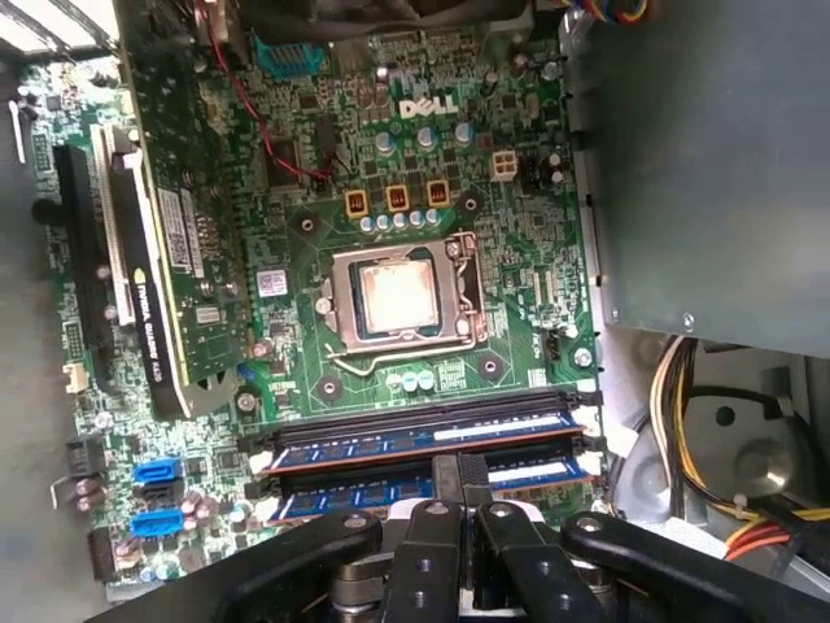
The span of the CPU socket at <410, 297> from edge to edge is 5.2 cm.
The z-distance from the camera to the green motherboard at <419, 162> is 23.3 cm.
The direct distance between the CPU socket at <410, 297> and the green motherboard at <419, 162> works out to 6.2 cm.
